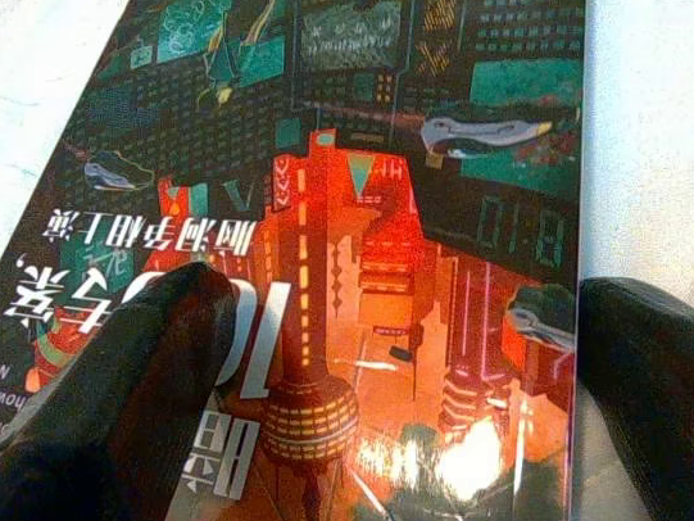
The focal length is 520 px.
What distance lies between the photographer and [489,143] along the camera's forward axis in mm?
102

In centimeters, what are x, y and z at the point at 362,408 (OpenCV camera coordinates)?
(0.3, 2.6, 9.2)

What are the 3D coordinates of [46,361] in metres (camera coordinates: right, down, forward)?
(-0.066, 0.022, 0.116)

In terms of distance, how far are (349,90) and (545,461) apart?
87 mm

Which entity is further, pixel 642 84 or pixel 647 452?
pixel 642 84

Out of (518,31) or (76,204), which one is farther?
(76,204)

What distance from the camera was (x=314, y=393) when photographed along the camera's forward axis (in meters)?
0.10

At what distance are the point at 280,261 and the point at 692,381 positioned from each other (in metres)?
0.07

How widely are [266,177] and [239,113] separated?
0.02 metres

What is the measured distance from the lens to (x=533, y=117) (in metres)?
0.10

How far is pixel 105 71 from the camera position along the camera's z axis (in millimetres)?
153

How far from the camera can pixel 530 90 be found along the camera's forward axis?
103mm

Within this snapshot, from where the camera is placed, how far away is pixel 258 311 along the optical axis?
107 millimetres

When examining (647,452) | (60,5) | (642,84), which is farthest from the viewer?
(60,5)

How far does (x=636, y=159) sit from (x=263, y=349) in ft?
0.26

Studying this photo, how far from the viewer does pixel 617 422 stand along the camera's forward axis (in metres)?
0.08

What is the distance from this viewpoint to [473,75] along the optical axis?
109mm
